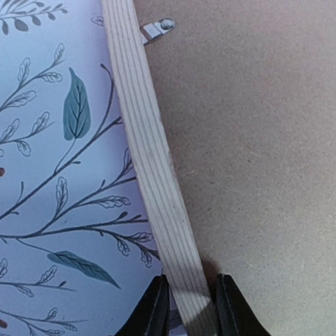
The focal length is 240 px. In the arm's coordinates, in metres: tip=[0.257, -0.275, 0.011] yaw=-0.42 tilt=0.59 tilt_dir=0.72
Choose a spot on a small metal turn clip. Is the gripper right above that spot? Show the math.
Small metal turn clip: at (155, 29)
Going straight down, the gripper lands at: (192, 285)
Offset right in the image ≈ -0.018 m
Offset up in the image ≈ 0.119 m
Image right, in the arm's axes = (cos(yaw), sin(yaw)) = (cos(-0.42), sin(-0.42)) = (0.913, -0.408)
Image up, in the arm's axes = (-sin(yaw), cos(yaw)) = (0.408, 0.913)
Move = offset right × image right + offset up × image up = -0.018 × (0.913, -0.408) + 0.119 × (0.408, 0.913) = (0.032, 0.116) m
Goal = tip + move = (0.257, -0.275) + (0.032, 0.116) = (0.289, -0.159) m
Length of the move = √(0.032² + 0.116²) = 0.120 m
Lined up (within 0.02 m)? 0.120 ≥ 0.02, so no
